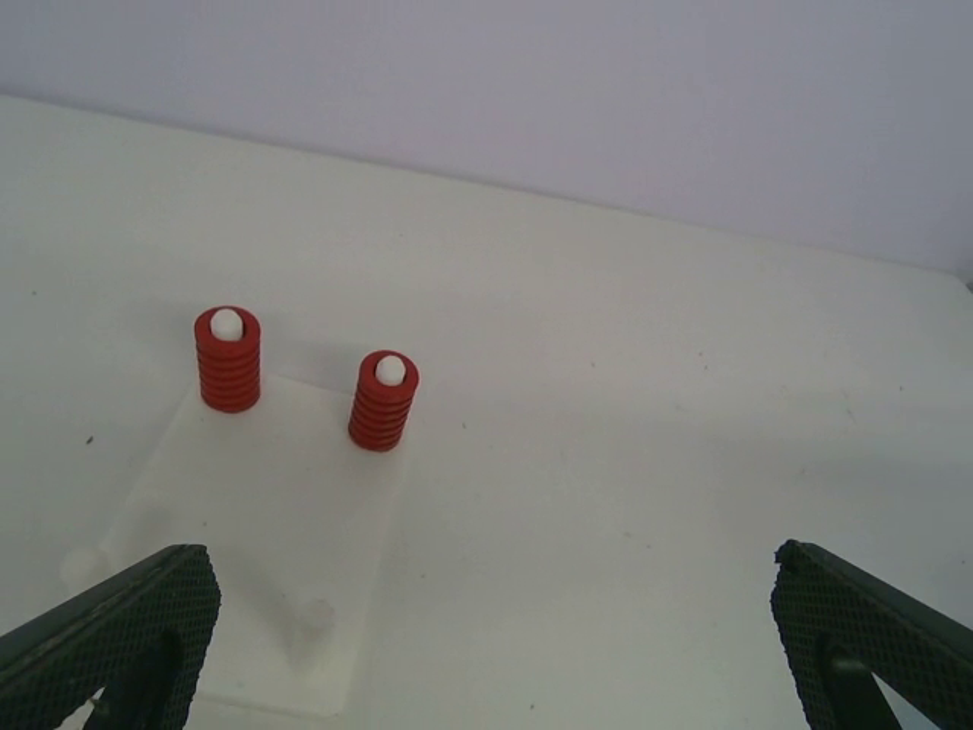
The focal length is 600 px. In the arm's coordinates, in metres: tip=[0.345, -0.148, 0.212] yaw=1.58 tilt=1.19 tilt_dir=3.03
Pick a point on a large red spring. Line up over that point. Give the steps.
Large red spring: pixel (228, 353)
Spot straight below the gripper: below the picture
Error right in the picture: about -0.085 m
Error up in the picture: about 0.155 m
Picture right, in the arm's axes = (cos(yaw), sin(yaw)) = (cos(1.58), sin(1.58)) = (-0.009, 1.000)
Picture up, in the arm's axes = (-sin(yaw), cos(yaw)) = (-1.000, -0.009)
Move = error right * picture right + error up * picture up = -0.085 * (-0.009, 1.000) + 0.155 * (-1.000, -0.009) = (-0.154, -0.086) m
Target = tip + move = (0.345, -0.148) + (-0.154, -0.086) = (0.191, -0.234) m
Distance to move = sqrt((-0.154)^2 + (-0.086)^2) = 0.176 m
Already lined up (within 0.02 m)? 0.176 >= 0.02, so no
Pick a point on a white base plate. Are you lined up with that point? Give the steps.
White base plate: pixel (268, 485)
Spot straight below the gripper: below the picture
Error right in the picture: about -0.057 m
Error up in the picture: about 0.118 m
Picture right, in the arm's axes = (cos(yaw), sin(yaw)) = (cos(1.58), sin(1.58)) = (-0.009, 1.000)
Picture up, in the arm's axes = (-sin(yaw), cos(yaw)) = (-1.000, -0.009)
Move = error right * picture right + error up * picture up = -0.057 * (-0.009, 1.000) + 0.118 * (-1.000, -0.009) = (-0.117, -0.058) m
Target = tip + move = (0.345, -0.148) + (-0.117, -0.058) = (0.228, -0.206) m
Distance to move = sqrt((-0.117)^2 + (-0.058)^2) = 0.131 m
Lined up (within 0.02 m)? 0.131 >= 0.02, so no
